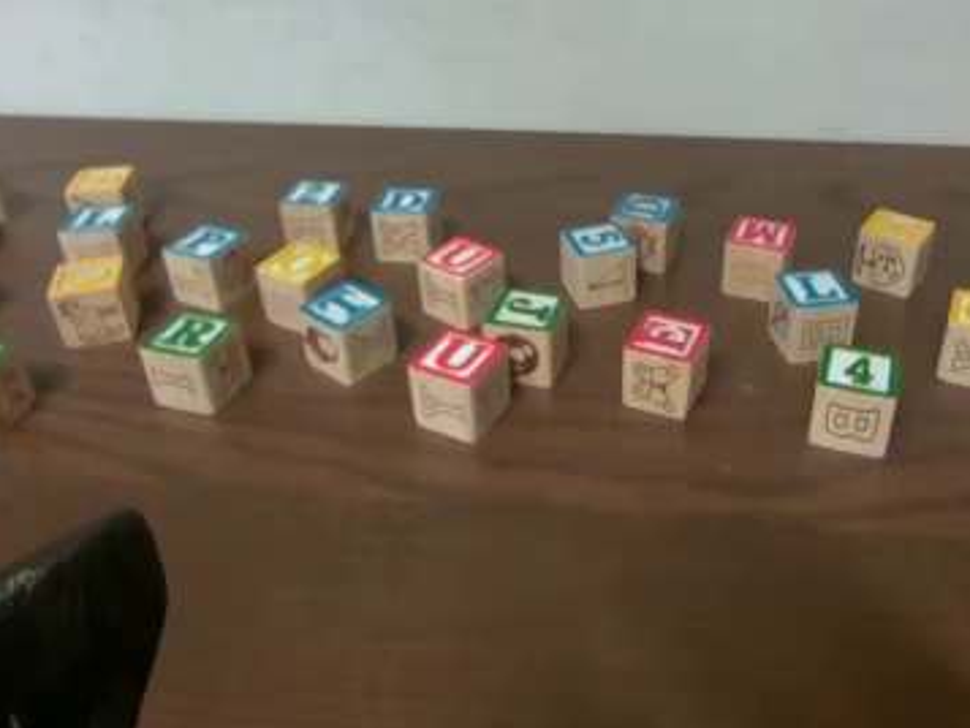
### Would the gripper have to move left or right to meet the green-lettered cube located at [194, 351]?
left

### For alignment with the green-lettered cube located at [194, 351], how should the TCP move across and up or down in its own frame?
left 0.163 m / down 0.109 m

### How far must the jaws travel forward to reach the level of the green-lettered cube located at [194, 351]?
0.237 m

